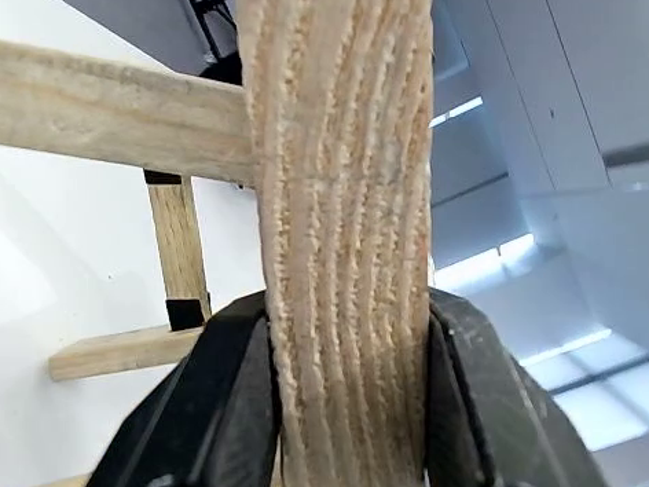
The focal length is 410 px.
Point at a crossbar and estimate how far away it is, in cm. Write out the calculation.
Position in the image: (59, 98)
Endpoints: (78, 155), (94, 57)
Size in the image = √((94 - 78)² + (155 - 57)²) = 99 px
Physical size ≈ 2.0 cm
Depth = focal length · physical size / size in the image = 410 · 2.0 / 99 = 8.3 cm
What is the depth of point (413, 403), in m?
0.077
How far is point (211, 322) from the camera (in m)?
0.073
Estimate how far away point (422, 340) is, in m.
0.076
